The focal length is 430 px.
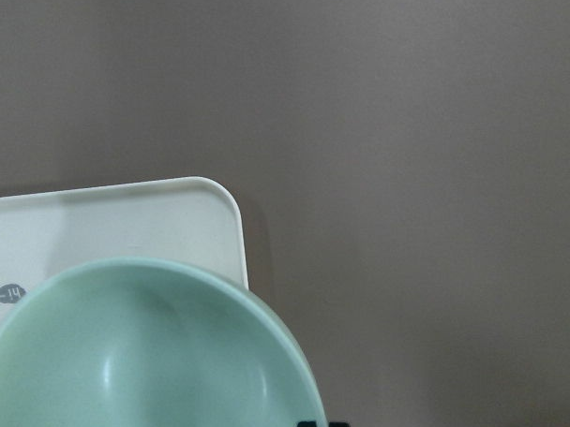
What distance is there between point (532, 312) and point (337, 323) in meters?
0.135

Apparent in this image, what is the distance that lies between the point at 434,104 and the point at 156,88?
0.665 ft

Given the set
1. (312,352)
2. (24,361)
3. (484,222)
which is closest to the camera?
(24,361)

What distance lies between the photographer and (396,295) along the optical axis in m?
0.312

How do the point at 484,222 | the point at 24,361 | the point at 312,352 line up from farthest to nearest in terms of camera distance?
the point at 312,352 → the point at 484,222 → the point at 24,361

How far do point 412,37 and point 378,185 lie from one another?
4.11 inches

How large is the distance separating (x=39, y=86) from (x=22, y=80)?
16mm

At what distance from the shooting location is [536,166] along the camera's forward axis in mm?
293

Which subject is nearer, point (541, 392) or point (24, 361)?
point (24, 361)

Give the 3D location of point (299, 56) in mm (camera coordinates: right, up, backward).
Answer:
(10, 112, -309)

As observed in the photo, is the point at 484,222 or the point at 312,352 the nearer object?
the point at 484,222

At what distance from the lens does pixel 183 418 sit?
20.8 cm

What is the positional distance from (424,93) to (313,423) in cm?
22.5

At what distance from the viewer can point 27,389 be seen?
191 millimetres

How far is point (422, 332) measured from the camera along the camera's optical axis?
311 mm

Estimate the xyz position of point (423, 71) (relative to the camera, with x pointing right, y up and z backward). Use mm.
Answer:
(96, 98, -299)

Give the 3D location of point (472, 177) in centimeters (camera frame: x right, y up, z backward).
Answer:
(13.0, 2.5, -29.9)

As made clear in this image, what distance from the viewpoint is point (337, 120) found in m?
0.309

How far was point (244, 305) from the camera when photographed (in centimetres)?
21.2

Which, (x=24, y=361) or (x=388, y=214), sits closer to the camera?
(x=24, y=361)

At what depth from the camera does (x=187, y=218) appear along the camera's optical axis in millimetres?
326

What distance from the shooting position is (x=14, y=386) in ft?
0.619

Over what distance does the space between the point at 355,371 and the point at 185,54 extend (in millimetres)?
266
